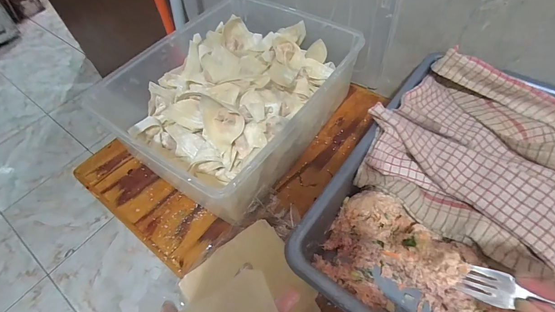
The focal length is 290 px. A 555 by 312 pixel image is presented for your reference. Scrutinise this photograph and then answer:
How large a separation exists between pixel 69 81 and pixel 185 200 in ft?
5.261

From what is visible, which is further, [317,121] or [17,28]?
[17,28]

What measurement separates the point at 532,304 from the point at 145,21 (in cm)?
144.9

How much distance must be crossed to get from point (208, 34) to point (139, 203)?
12.65 inches

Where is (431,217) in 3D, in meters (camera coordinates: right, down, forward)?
(0.183, 0.074, 0.348)

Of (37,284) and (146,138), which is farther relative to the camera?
(37,284)

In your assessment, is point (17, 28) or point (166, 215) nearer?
point (166, 215)

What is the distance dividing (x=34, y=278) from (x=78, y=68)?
1.125m

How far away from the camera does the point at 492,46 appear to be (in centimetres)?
40.0

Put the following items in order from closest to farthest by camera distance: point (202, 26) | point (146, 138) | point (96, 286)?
1. point (146, 138)
2. point (202, 26)
3. point (96, 286)

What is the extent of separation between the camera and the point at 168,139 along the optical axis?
464 mm

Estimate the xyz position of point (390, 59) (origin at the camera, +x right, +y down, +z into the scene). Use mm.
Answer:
(192, -164, 502)

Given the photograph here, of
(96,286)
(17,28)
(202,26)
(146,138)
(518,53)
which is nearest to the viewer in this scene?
(518,53)

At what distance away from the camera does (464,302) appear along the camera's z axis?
304mm

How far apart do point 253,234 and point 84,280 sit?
0.940m

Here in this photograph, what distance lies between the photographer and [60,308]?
3.166 feet

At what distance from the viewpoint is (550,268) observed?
11.55 inches

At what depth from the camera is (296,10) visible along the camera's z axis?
0.529 meters

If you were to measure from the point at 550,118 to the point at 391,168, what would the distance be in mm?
229

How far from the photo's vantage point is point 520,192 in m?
0.310

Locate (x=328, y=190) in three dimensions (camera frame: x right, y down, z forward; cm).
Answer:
(5.5, 3.7, 31.4)

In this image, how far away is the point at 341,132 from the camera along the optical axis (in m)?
0.522

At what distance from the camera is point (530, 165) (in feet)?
1.150
